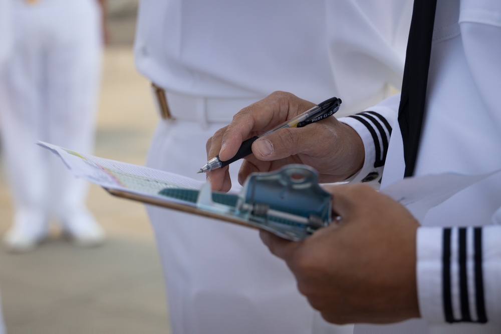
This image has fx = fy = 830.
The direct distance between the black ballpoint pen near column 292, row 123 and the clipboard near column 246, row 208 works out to 0.216 m.
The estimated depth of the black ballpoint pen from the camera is 0.805 m.
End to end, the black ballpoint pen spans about 0.157 m.
